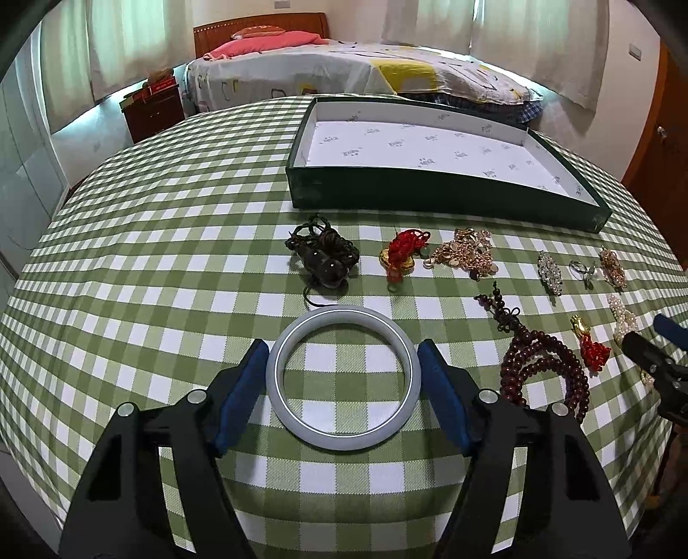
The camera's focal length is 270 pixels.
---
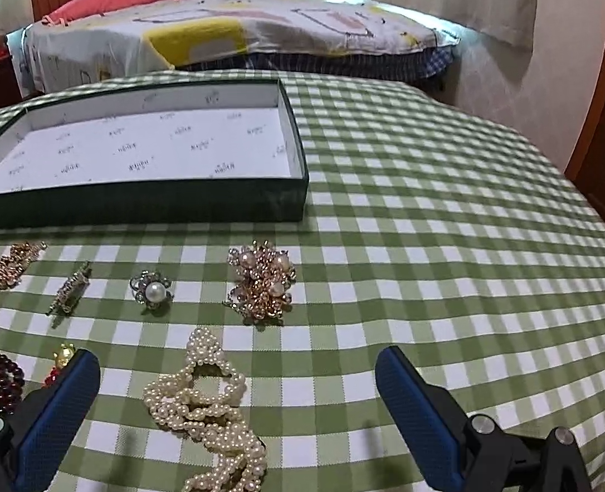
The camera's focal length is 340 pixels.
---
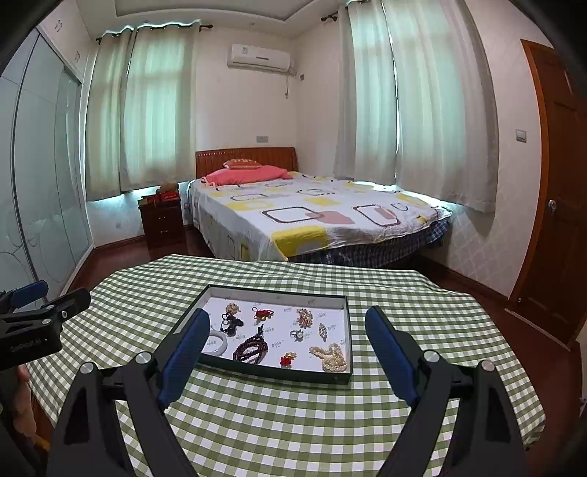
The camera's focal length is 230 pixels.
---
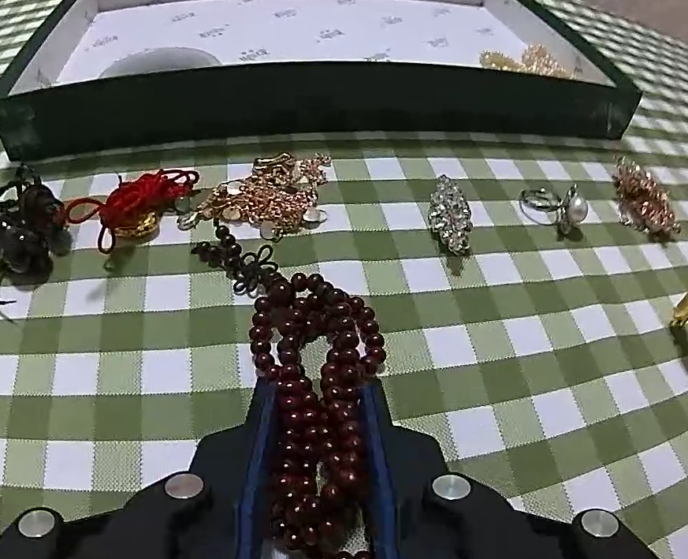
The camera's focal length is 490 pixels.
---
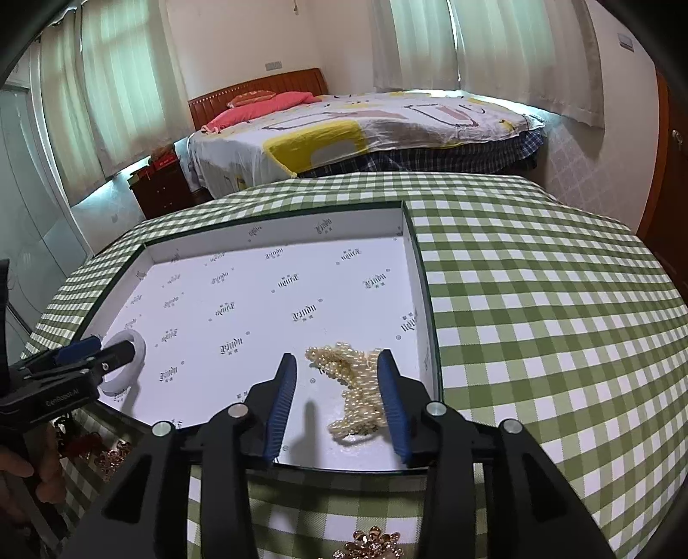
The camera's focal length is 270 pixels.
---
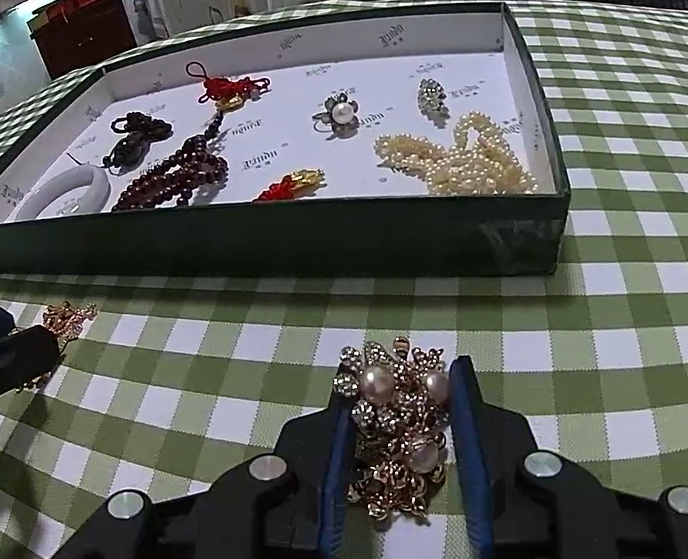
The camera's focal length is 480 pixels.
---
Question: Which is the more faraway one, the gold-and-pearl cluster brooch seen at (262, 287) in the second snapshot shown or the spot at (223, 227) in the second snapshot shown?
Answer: The spot at (223, 227) in the second snapshot shown

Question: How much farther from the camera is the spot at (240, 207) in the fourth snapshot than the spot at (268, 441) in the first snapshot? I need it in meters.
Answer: 0.078 m

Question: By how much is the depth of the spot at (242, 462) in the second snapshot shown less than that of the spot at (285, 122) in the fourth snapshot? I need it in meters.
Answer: 0.091 m

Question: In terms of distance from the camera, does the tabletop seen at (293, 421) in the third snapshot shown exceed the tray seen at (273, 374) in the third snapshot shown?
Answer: No

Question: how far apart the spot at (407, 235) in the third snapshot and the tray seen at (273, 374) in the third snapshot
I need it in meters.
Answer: 1.089 m

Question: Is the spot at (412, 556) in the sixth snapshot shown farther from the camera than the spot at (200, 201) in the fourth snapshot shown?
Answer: No

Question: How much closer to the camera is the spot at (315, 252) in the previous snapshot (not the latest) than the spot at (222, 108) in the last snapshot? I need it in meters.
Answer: 0.043 m

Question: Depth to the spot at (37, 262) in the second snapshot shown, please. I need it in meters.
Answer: 0.178 m

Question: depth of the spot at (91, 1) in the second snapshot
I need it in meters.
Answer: 1.394 m

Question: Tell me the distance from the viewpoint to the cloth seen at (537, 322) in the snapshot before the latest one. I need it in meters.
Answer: 0.148 m

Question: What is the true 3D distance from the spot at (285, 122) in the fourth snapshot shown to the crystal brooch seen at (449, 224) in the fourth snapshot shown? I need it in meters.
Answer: 0.086 m

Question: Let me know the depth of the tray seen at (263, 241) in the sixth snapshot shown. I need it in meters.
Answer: 0.159 m

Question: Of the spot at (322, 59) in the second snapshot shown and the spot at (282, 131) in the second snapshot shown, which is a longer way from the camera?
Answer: The spot at (322, 59) in the second snapshot shown

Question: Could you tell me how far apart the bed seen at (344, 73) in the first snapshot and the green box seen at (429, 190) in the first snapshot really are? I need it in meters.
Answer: 0.524 m

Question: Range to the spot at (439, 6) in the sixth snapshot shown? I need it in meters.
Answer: 0.269 m

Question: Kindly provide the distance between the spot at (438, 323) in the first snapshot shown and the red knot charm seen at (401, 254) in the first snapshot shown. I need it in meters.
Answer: 0.043 m

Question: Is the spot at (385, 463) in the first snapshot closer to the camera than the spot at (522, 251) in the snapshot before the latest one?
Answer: Yes

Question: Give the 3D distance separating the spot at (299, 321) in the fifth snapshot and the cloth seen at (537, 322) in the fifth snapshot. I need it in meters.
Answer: 0.176 m

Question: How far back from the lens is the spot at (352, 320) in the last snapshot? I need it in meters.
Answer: 0.155 m

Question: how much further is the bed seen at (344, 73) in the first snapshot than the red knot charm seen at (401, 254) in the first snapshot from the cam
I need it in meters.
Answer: 0.342 m

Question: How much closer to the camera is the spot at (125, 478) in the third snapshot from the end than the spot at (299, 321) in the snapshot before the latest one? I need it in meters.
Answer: 0.076 m

